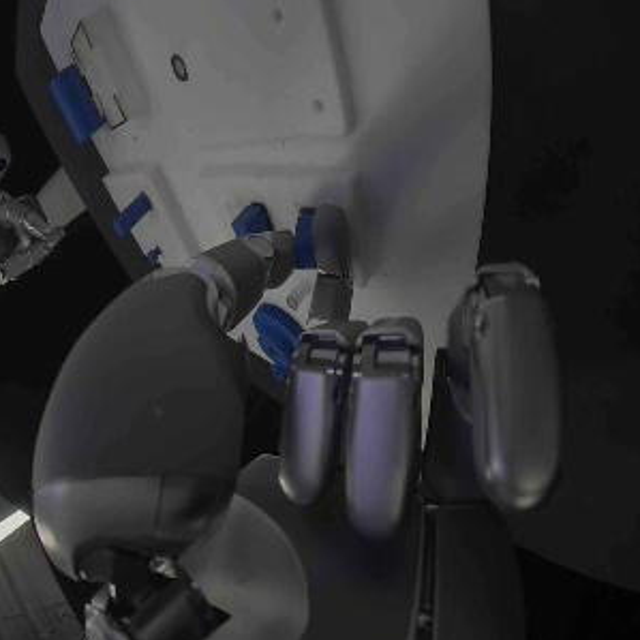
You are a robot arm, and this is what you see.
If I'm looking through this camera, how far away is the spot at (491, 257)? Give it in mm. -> Estimated at 109 millimetres.
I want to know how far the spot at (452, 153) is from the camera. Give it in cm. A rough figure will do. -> That's 9 centimetres.
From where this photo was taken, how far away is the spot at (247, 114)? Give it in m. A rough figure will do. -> 0.12 metres.
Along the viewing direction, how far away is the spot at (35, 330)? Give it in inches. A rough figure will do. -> The depth is 36 inches.
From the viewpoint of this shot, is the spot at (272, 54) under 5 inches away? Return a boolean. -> true
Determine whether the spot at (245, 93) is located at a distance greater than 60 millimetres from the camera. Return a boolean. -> true
